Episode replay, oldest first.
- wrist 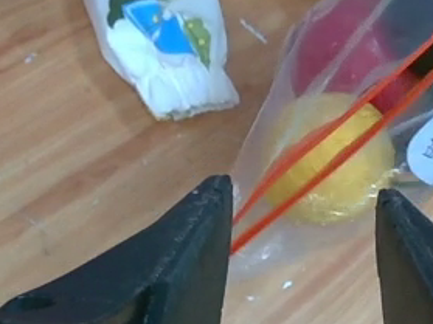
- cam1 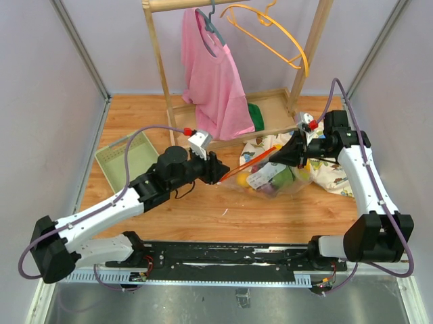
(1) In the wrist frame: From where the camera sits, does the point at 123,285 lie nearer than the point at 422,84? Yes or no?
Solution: Yes.
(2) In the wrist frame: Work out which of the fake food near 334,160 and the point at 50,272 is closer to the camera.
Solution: The fake food near 334,160.
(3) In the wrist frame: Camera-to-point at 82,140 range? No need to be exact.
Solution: 392 mm.
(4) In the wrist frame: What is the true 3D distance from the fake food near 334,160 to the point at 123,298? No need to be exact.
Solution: 142 mm.
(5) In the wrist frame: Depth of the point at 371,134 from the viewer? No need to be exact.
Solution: 207 mm.
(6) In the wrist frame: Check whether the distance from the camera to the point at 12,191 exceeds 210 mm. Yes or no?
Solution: Yes.
